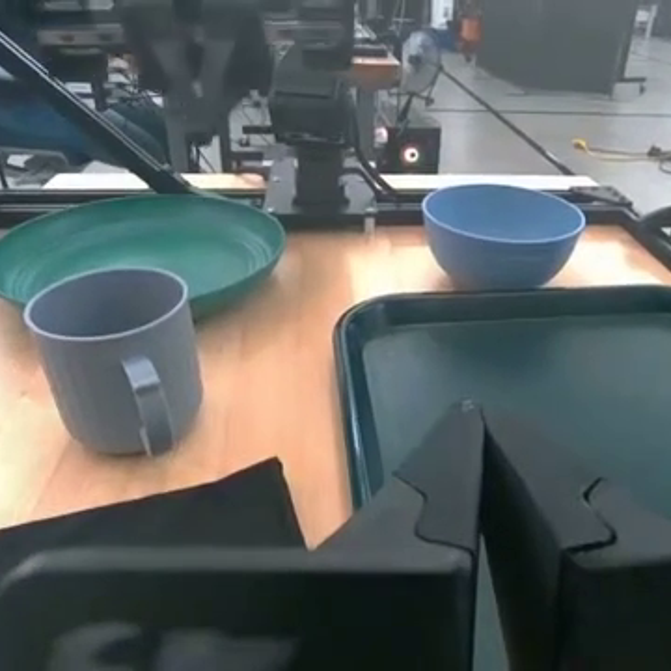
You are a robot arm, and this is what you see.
What's the camera's distance to the mug at (x=109, y=319)? -> 379 mm
How big is the mug at (x=109, y=319) along its longest side? -> 115 mm
